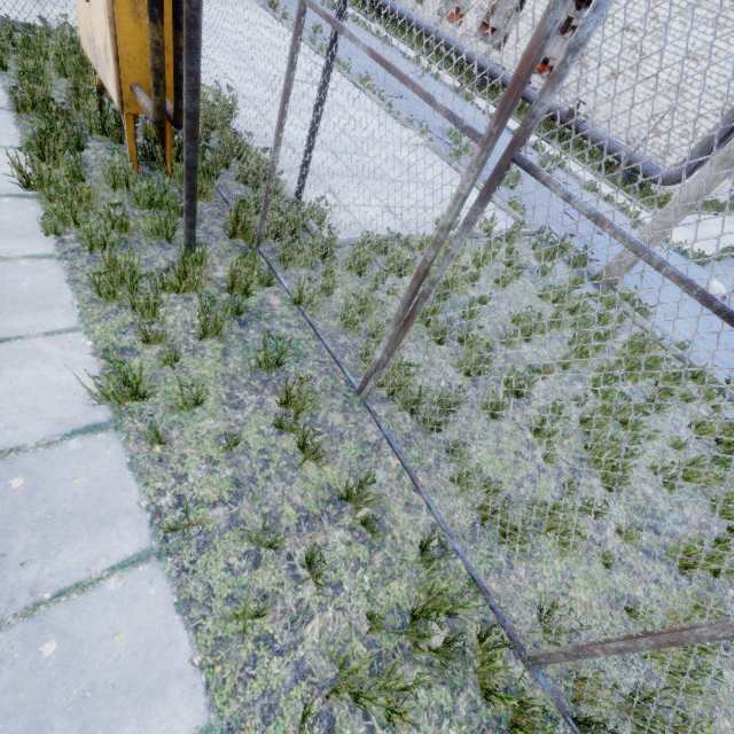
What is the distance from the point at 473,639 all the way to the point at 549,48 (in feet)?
174

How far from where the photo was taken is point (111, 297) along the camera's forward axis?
338 centimetres

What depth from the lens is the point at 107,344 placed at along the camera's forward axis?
10.3ft

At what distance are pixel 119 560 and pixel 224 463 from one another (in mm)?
840

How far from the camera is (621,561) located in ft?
11.0

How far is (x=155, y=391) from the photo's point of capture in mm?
3012

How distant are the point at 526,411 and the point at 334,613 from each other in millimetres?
3233

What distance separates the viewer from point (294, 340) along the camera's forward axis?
3924mm

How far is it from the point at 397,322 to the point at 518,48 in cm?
3190

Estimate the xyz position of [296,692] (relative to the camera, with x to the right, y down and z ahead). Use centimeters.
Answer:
(-41, 191, 215)

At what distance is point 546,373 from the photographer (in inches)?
199

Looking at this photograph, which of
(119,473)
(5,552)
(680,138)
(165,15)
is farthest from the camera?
(680,138)

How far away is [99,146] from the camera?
4.89m

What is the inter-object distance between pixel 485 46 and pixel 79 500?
3532 centimetres

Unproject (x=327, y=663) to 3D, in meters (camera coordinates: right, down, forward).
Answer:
(-0.25, 1.85, 2.29)

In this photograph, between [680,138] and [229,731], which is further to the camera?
[680,138]

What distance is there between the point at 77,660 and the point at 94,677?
0.42 feet

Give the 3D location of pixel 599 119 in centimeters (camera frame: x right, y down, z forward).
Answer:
(1412, -1503, 2231)

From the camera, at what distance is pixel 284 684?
7.09 feet

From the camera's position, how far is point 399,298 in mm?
5129

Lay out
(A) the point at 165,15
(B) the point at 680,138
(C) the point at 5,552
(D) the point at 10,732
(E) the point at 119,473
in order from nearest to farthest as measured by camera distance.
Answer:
(D) the point at 10,732
(C) the point at 5,552
(E) the point at 119,473
(A) the point at 165,15
(B) the point at 680,138

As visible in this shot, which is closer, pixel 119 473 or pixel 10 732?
pixel 10 732

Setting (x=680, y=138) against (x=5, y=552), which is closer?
(x=5, y=552)
